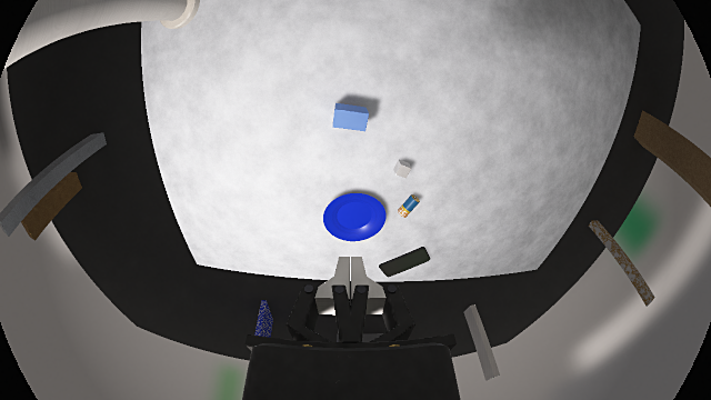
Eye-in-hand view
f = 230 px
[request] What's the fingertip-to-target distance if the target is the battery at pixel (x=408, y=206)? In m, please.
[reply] ~0.393 meters.
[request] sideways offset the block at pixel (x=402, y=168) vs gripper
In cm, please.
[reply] Right 10.1 centimeters.
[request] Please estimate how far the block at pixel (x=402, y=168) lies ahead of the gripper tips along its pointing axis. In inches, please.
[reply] ~12.4 inches.
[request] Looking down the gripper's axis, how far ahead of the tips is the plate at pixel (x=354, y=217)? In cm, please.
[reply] ~33.5 centimeters.
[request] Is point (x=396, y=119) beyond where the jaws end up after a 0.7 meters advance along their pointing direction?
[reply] No.
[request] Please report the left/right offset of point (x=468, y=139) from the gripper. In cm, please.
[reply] Right 24.7 centimeters.
